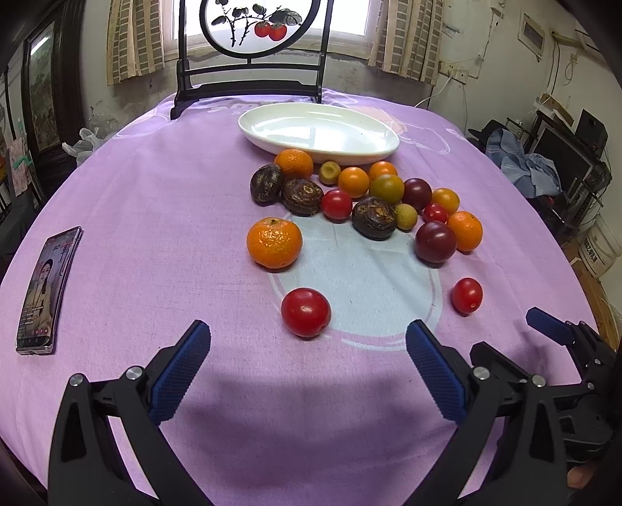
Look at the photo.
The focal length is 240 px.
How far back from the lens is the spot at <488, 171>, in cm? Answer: 38.6 cm, roughly.
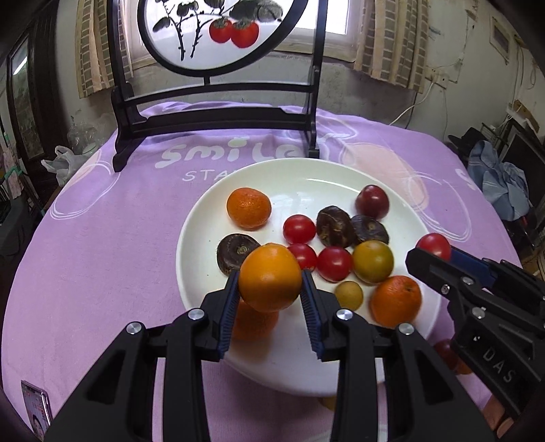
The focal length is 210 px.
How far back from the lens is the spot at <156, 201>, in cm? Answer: 23.7 cm, roughly.
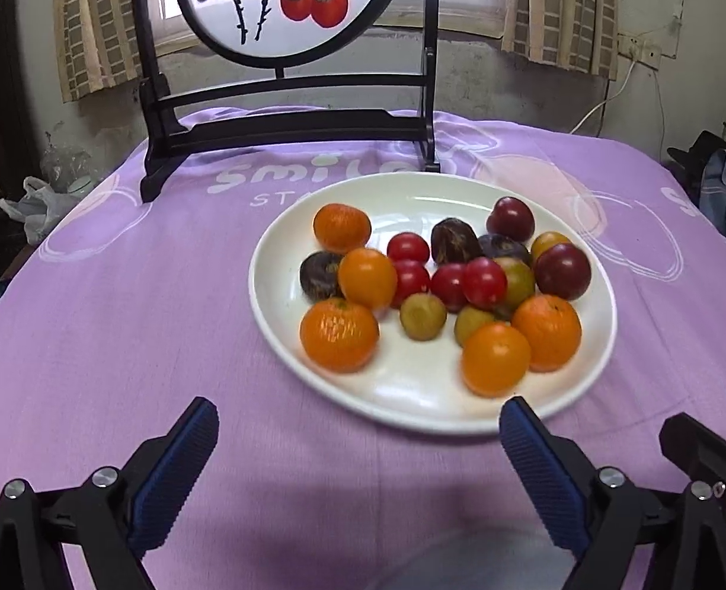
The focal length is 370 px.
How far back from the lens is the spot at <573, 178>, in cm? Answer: 37.5 cm, roughly.
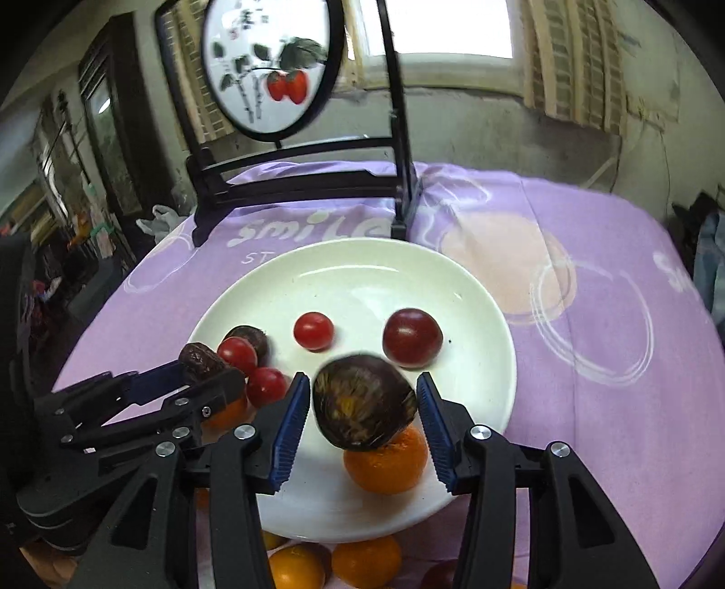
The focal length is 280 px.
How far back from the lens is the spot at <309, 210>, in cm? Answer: 38.6 cm, roughly.
